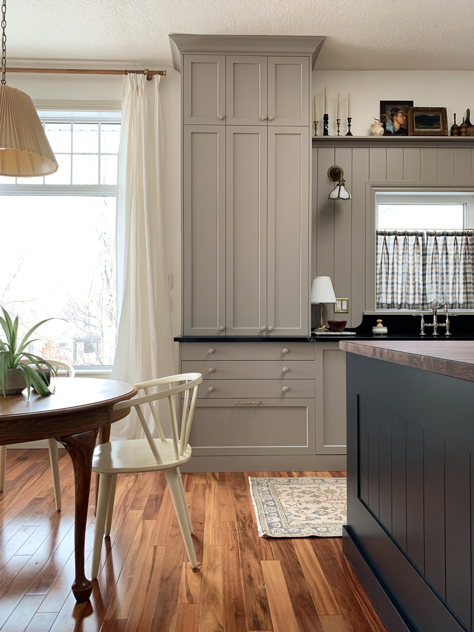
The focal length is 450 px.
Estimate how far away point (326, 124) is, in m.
3.549
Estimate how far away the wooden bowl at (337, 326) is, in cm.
342.2
